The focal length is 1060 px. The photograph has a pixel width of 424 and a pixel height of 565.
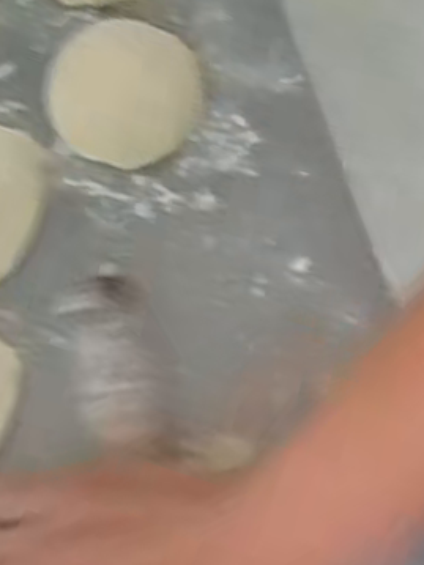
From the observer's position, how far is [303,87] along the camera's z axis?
476 mm

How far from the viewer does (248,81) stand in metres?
0.48

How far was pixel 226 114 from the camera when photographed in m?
0.47

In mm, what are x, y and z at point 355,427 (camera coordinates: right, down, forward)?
(44, 44, 322)

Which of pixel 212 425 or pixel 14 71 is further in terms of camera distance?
pixel 14 71

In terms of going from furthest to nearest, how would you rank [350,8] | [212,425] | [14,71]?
[350,8] > [14,71] > [212,425]

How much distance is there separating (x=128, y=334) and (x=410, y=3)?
1.16 meters

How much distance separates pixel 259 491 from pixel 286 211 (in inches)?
6.10

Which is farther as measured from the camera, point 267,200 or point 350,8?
point 350,8

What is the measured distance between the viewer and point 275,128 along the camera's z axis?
18.51 inches

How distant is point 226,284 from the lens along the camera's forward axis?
0.44 m

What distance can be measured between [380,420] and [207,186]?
0.569ft

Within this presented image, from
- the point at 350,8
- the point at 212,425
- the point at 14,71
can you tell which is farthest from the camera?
the point at 350,8

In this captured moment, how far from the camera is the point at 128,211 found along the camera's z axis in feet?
1.50

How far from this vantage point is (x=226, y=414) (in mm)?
426

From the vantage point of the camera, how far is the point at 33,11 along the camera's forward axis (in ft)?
1.62

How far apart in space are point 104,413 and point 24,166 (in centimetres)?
12.5

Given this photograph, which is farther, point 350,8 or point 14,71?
point 350,8

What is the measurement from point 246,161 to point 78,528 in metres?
0.18

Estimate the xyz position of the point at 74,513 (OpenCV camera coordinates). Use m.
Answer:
(-0.046, 0.077, 0.359)

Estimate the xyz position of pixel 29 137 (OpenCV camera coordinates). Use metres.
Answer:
(-0.081, -0.064, 0.469)

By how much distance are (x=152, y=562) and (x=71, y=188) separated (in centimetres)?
18.0

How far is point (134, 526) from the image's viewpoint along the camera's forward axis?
348mm
